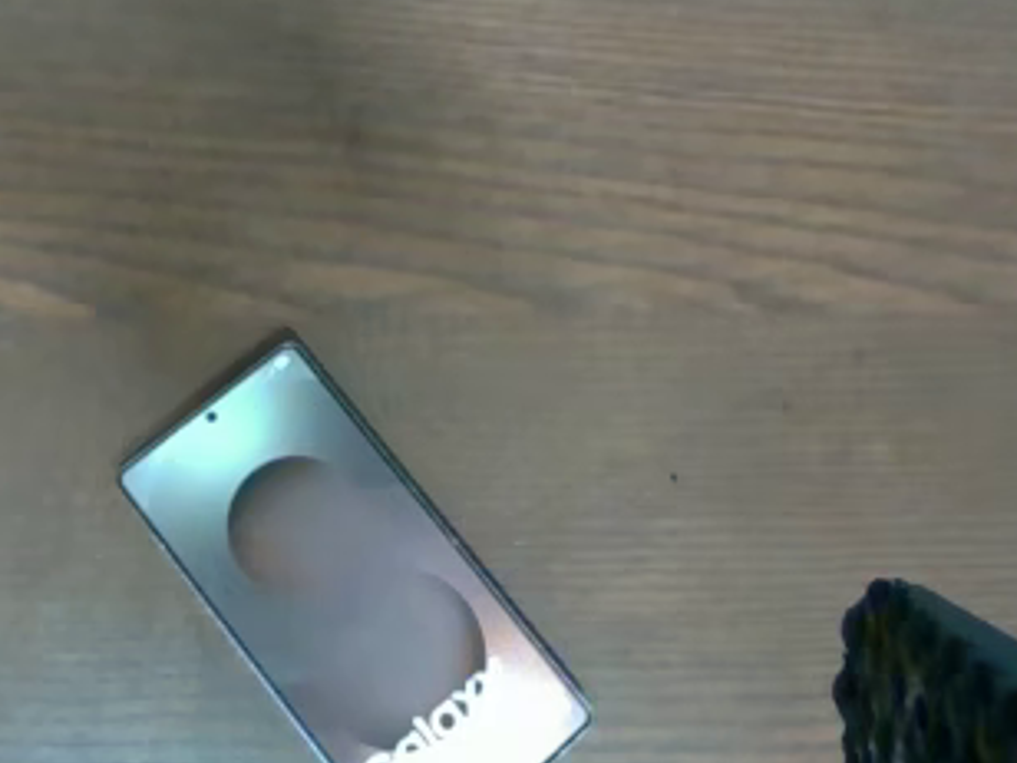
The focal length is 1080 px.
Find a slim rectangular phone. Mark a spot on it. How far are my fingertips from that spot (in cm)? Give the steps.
Where the fingertips would meet: pixel (358, 644), depth ≈ 9.5 cm
Slim rectangular phone: pixel (420, 688), depth ≈ 34.8 cm
Ahead = object depth − fingertip depth = 34.8 − 9.5 = 25.3 cm
Right of the fingertips ≈ 1.8 cm
Down from the fingertips ≈ 10.4 cm
Straight-line distance = √(ahead² + right² + down²) = √(25.3² + 1.8² + 10.4²) = 27.4 cm
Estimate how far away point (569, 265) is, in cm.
40.8
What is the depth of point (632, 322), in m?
0.40
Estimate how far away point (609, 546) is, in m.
0.38
